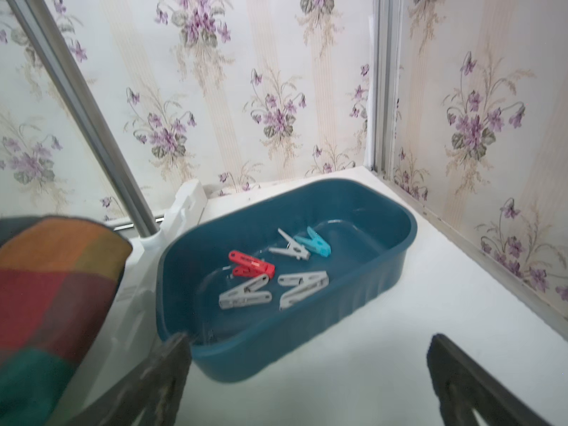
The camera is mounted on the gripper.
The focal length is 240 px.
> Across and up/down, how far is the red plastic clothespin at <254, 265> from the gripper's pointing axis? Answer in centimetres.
Left: 6.2 centimetres, down: 9.2 centimetres.
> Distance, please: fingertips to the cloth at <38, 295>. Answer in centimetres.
About 13.6 centimetres.
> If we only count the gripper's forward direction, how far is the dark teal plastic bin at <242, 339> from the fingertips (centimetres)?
About 4.5 centimetres.
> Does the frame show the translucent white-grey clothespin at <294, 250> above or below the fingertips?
Above.
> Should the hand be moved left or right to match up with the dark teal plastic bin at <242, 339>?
Left.
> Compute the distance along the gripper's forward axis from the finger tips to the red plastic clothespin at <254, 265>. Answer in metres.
About 0.165 metres.
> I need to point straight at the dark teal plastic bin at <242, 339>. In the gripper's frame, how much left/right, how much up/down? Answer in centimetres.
Left: 4.3 centimetres, down: 5.6 centimetres.
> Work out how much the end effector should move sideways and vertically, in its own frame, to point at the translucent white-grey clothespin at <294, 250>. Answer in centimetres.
Left: 1.6 centimetres, down: 9.2 centimetres.
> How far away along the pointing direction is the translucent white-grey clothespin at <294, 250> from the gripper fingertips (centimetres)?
About 19.3 centimetres.
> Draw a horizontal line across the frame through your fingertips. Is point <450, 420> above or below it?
Below.
